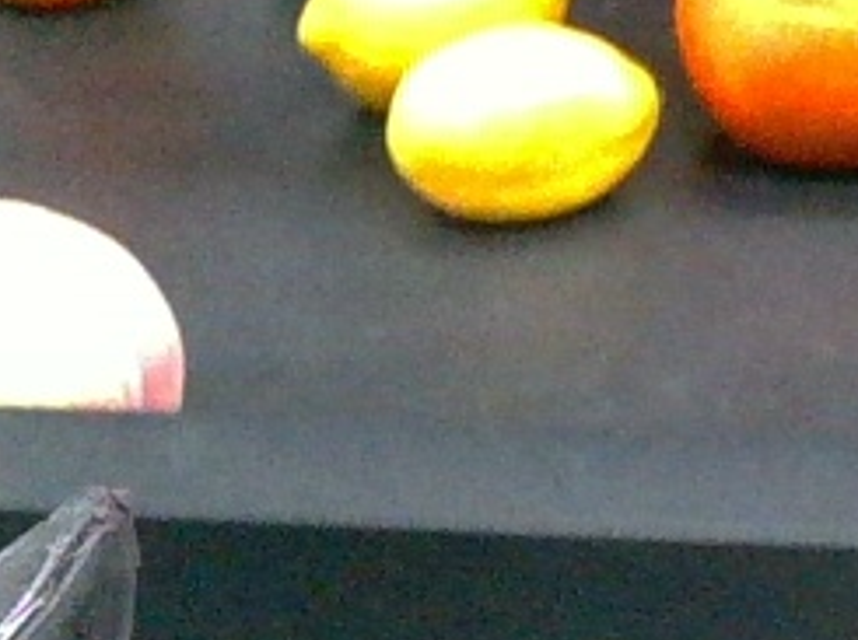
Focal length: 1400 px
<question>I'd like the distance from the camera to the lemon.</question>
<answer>Around 39.5 cm</answer>
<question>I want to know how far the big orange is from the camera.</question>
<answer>Around 39.8 cm</answer>
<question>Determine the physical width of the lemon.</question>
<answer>Around 8.1 cm</answer>
